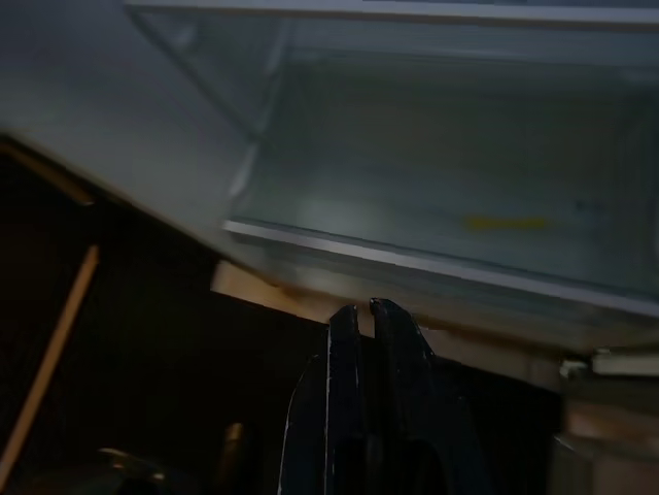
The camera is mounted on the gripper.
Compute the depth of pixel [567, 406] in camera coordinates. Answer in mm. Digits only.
602
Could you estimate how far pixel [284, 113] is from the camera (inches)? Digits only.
20.6
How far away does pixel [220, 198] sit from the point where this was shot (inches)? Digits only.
18.7
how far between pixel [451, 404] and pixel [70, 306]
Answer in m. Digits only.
0.962
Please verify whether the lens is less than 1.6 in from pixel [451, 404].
No.
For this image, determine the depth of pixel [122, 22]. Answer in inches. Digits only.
12.4
